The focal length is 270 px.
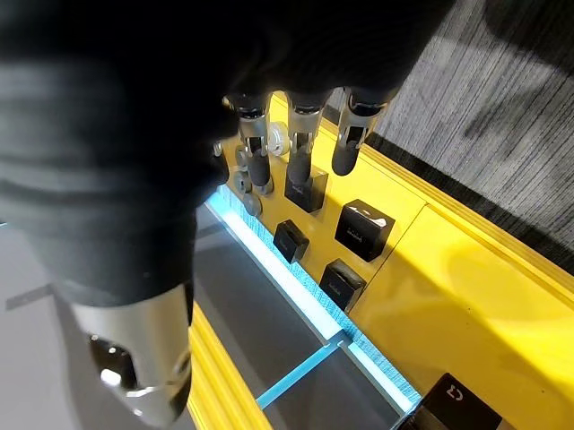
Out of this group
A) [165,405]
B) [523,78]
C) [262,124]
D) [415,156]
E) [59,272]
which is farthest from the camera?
[415,156]

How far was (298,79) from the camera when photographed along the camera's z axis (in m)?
0.076

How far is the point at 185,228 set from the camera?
0.068 metres

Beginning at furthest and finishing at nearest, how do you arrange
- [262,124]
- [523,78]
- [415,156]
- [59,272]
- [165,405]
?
1. [415,156]
2. [523,78]
3. [262,124]
4. [165,405]
5. [59,272]

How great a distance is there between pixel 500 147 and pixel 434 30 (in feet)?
1.915

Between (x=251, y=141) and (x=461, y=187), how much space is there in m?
0.597

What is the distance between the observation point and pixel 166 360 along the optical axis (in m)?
0.080

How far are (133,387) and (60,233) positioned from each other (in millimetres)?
52

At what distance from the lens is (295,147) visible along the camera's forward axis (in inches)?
7.01

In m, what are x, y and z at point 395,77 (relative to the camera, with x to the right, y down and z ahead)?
(0.036, -0.046, 0.085)

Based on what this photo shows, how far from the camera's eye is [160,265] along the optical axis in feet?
0.217

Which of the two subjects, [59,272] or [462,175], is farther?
[462,175]

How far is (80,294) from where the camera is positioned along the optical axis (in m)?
0.065

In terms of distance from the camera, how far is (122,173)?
0.171 ft

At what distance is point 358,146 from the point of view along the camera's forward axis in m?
0.156

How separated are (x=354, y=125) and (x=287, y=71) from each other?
77 mm

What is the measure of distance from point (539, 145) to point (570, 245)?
0.187 metres

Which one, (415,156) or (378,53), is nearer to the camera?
(378,53)

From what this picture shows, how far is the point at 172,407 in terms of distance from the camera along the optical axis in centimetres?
9.2

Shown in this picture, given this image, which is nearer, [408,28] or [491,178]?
[408,28]

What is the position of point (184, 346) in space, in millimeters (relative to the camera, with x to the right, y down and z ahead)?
(-29, 38, 85)

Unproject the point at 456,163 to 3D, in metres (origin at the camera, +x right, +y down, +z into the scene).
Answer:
(0.377, -0.130, 0.577)

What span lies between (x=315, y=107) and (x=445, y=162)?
0.570 m
